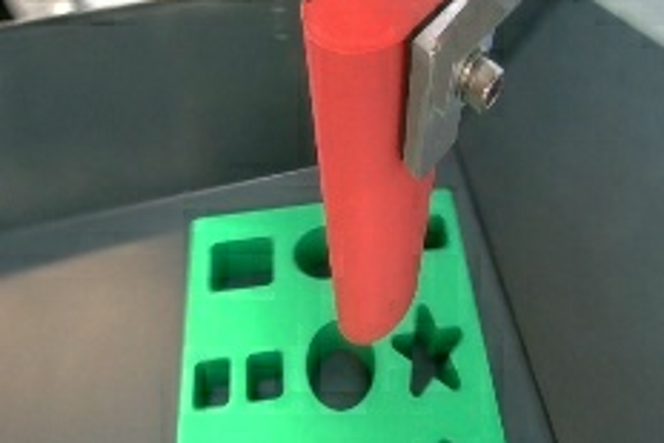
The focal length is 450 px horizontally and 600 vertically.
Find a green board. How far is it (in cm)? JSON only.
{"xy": [296, 435], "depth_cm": 31.3}
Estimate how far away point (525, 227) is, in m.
0.41
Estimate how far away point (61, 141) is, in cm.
40.0
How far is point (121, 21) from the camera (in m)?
0.36
